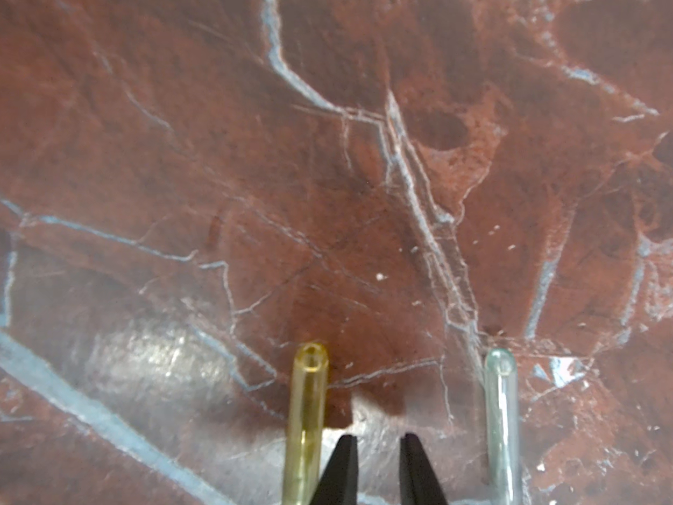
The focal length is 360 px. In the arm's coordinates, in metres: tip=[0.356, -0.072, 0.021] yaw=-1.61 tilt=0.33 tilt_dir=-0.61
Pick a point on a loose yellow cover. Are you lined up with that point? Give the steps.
Loose yellow cover: pixel (308, 429)
Spot straight below the gripper: (371, 427)
Offset right in the image ≈ -0.018 m
Offset up in the image ≈ 0.005 m
Image right, in the arm's axes = (cos(yaw), sin(yaw)) = (cos(-1.61), sin(-1.61)) = (-0.039, -0.999)
Image up, in the arm's axes = (-sin(yaw), cos(yaw)) = (0.999, -0.039)
Move = offset right × image right + offset up × image up = -0.018 × (-0.039, -0.999) + 0.005 × (0.999, -0.039) = (0.006, 0.018) m
New position = tip + move = (0.356, -0.072) + (0.006, 0.018) = (0.362, -0.054) m
Length of the move = √(0.006² + 0.018²) = 0.019 m
Lined up (within 0.02 m)? 0.019 < 0.02, so yes
